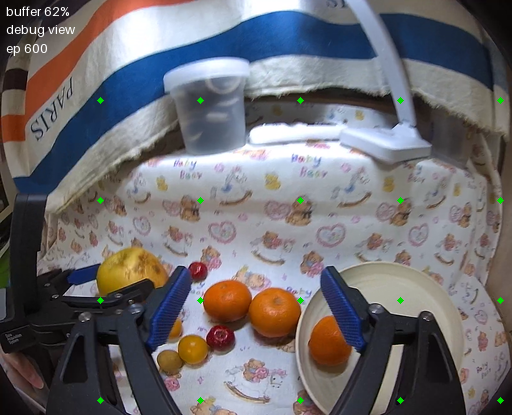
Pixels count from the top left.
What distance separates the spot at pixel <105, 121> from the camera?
16.2 cm

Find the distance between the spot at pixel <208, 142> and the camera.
20.5 cm

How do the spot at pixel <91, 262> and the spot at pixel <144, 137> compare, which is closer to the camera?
The spot at pixel <144, 137>

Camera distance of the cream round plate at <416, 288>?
16.9 cm

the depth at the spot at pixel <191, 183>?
21.2 cm

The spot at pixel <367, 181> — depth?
18.5 cm

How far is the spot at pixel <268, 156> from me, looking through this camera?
19.5 cm

